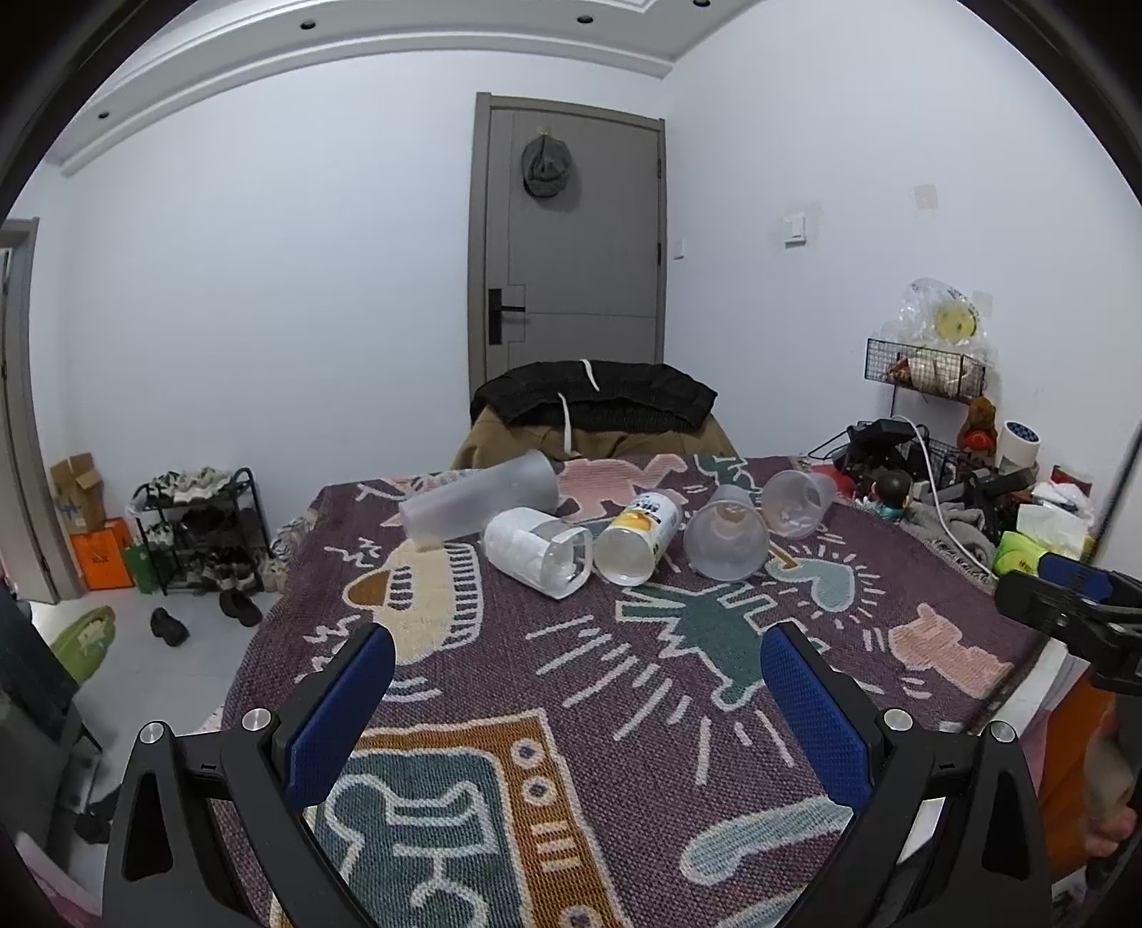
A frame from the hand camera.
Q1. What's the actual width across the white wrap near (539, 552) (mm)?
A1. About 69 mm.

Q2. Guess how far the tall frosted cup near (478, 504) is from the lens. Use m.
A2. About 0.508 m.

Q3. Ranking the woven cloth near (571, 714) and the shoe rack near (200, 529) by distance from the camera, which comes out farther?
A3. The shoe rack.

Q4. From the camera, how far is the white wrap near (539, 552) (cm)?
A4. About 38.5 cm.

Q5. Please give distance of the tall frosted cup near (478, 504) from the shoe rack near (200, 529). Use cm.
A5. About 170.6 cm.

